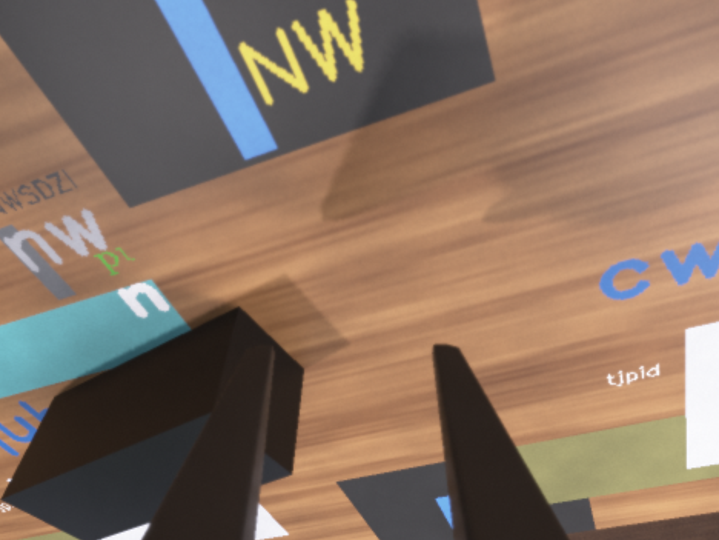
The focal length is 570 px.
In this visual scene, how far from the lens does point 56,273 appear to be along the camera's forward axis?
164 millimetres

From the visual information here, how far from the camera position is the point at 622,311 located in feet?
0.562

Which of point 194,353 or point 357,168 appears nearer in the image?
point 357,168

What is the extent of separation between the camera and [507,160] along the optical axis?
0.140m

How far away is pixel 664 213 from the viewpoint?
0.488 ft

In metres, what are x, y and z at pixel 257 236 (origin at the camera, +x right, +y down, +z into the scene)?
(-0.028, -0.009, 0.155)

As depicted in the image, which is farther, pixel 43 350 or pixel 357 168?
pixel 43 350

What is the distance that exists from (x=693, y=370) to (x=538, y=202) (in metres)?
0.091

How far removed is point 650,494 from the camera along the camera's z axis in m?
0.238

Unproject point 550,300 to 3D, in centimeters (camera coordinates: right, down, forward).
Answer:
(5.7, 0.9, 16.9)

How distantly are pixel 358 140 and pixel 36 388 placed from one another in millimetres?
149

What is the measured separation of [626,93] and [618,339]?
0.082 m

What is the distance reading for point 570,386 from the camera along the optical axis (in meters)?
0.194

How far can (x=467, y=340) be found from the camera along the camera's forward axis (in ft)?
0.592

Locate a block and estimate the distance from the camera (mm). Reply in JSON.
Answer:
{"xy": [146, 430], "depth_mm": 153}

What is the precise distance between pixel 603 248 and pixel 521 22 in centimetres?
6.8

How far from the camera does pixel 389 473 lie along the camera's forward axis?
0.757ft
